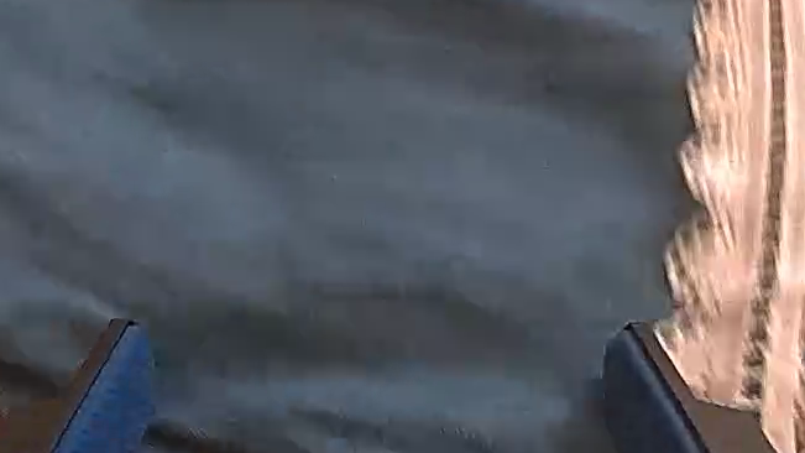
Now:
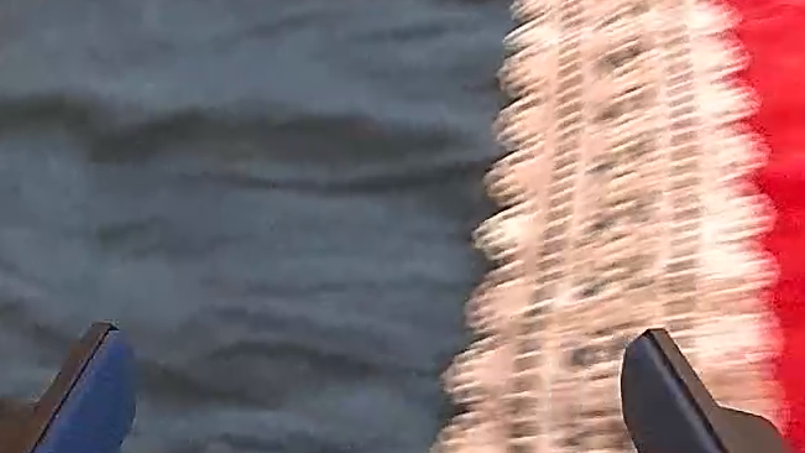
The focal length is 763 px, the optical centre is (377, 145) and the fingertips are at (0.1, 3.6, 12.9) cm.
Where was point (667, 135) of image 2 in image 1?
out of view
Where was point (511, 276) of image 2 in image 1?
[720, 233]
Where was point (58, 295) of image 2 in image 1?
[84, 174]
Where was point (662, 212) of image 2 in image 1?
out of view
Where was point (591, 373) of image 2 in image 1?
out of view
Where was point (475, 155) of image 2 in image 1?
[660, 65]
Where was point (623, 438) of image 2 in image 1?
out of view
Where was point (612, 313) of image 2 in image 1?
out of view
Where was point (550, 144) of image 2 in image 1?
[762, 69]
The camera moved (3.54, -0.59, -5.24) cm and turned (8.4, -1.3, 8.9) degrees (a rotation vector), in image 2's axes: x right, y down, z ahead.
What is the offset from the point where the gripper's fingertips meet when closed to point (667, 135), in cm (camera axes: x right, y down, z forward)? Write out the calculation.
Match in image 1: out of view, so can't triangulate
Depth: about 18.2 cm
Right of the camera: about 7.3 cm
Down from the camera: about -0.3 cm
From the fingertips = (right, down, depth) - fingertips = (7.3, -0.3, 18.2) - (0.1, 3.6, 12.9) = (7.2, -3.9, 5.3) cm
Is that point where the fingertips would close? no
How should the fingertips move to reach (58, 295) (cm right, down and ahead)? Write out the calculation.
Match in image 1: (84, 174)
Lens distortion: too large to triangulate
Depth: about 19.1 cm
Right of the camera: about -8.6 cm
Down from the camera: about 4.0 cm
From the fingertips = (right, down, depth) - fingertips = (-8.6, 4.0, 19.1) - (0.1, 3.6, 12.9) = (-8.7, 0.4, 6.2) cm
Is that point where the fingertips would close? no
